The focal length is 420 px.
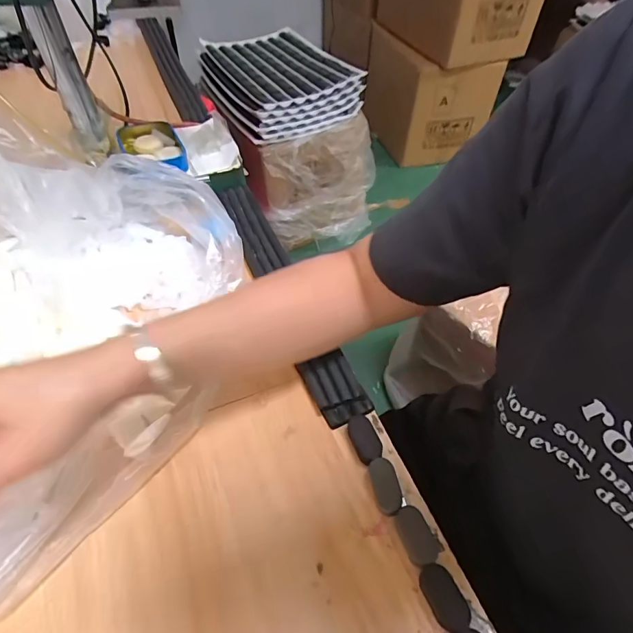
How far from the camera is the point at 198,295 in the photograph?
17.07 inches

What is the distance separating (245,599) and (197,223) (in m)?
0.338

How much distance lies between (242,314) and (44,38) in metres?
0.353

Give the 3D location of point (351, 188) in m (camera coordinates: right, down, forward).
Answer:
(0.119, -0.435, 1.445)

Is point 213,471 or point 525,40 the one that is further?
point 525,40

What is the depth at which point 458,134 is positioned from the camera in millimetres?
2054

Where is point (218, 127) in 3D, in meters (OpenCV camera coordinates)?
(-0.130, -0.250, 0.560)

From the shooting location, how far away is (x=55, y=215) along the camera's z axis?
426 millimetres

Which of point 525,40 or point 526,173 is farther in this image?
point 525,40

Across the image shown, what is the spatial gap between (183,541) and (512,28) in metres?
2.355

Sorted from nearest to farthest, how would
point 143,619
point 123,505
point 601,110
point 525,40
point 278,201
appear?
point 601,110 < point 143,619 < point 123,505 < point 278,201 < point 525,40

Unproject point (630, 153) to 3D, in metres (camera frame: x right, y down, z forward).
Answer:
(0.135, -0.070, 0.183)

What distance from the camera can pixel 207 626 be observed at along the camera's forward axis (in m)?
0.266

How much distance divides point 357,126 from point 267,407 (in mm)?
1181

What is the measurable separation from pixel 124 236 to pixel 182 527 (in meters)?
0.315

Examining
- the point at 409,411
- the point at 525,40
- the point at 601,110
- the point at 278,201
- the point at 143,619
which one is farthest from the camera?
the point at 525,40

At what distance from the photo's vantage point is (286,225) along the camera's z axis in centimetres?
137.5

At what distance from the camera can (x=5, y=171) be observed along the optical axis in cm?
40.8

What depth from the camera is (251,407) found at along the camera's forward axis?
36.4 cm

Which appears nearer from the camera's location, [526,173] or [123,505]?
[526,173]

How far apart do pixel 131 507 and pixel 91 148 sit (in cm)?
39.8

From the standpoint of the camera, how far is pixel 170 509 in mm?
308

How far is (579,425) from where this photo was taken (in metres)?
0.237
